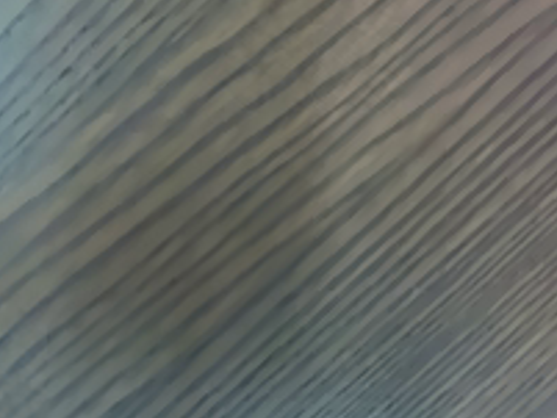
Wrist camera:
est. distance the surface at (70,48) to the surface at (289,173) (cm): 7.5
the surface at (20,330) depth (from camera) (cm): 26.3
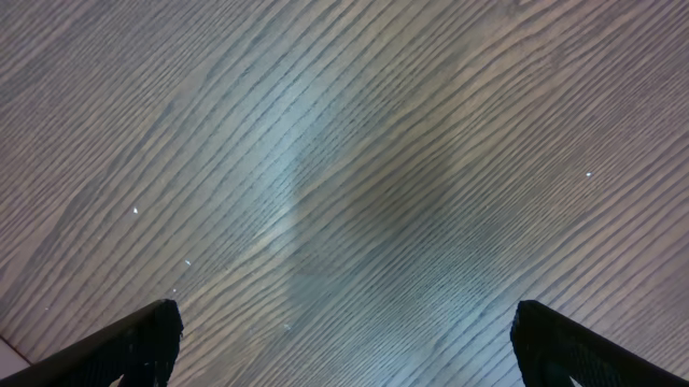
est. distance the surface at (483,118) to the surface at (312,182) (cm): 14.0
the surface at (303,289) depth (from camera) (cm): 28.2
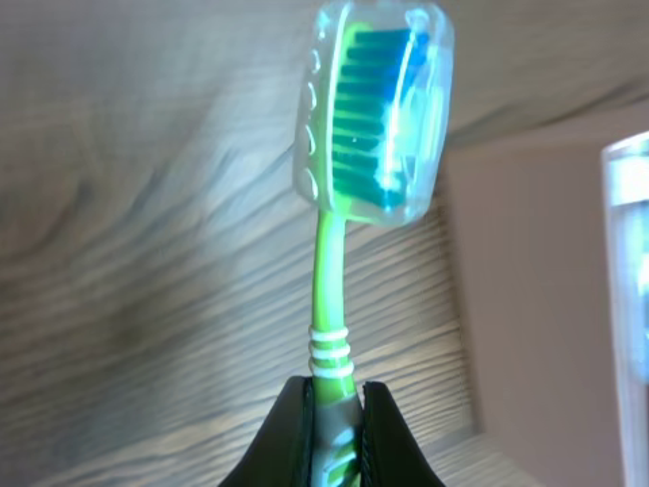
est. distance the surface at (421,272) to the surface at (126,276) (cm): 15.1
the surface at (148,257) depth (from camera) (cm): 19.5
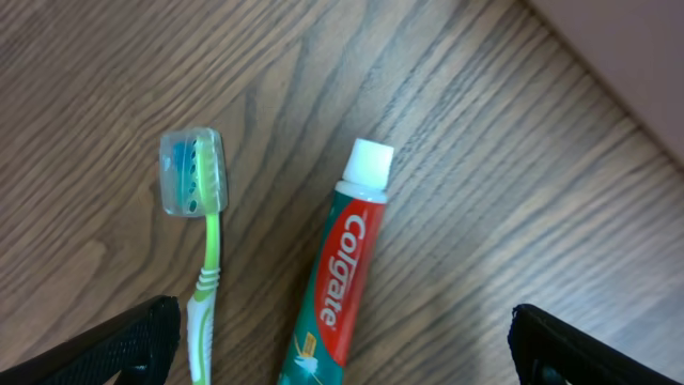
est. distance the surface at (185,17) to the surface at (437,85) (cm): 11.3
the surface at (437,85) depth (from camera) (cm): 14.8
